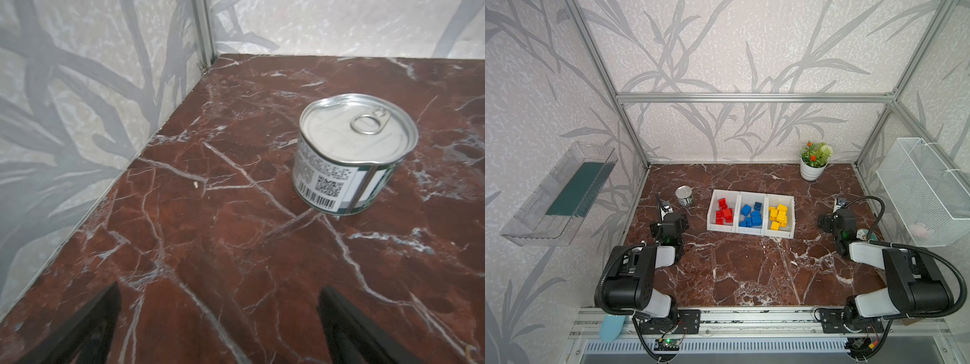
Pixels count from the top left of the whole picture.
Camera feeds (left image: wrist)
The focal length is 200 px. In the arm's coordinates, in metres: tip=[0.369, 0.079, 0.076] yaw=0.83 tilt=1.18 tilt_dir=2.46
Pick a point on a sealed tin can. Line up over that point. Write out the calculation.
Sealed tin can: pixel (353, 151)
Going straight down, the gripper lands at: (231, 323)
Offset right in the picture ≈ 0.096 m
Offset up in the picture ≈ 0.083 m
Picture right, in the arm's axes = (cos(yaw), sin(yaw)) = (cos(0.83), sin(0.83)) = (0.675, 0.738)
Picture up, in the arm's axes = (-sin(yaw), cos(yaw)) = (-0.738, 0.675)
Move = offset right × picture right + offset up × picture up = 0.096 × (0.675, 0.738) + 0.083 × (-0.738, 0.675) = (0.004, 0.127) m
New position = tip + move = (0.369, 0.079) + (0.004, 0.127) = (0.373, 0.206) m
Length of the move = √(0.004² + 0.127²) = 0.127 m
Lined up before moving (within 0.02 m)? 0.127 ≥ 0.02, so no
